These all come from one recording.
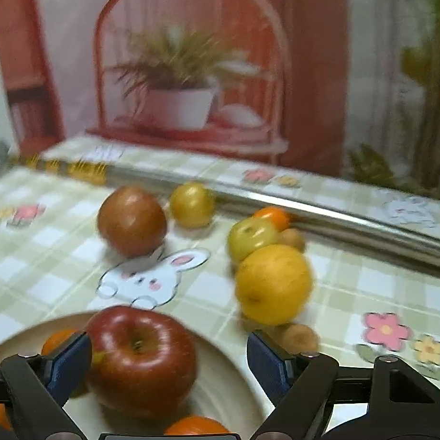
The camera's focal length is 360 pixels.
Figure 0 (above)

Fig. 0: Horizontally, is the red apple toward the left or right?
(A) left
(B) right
(A) left
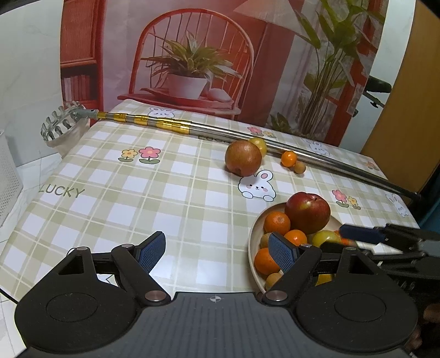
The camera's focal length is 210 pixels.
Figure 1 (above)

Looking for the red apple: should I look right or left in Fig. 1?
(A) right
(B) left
(A) right
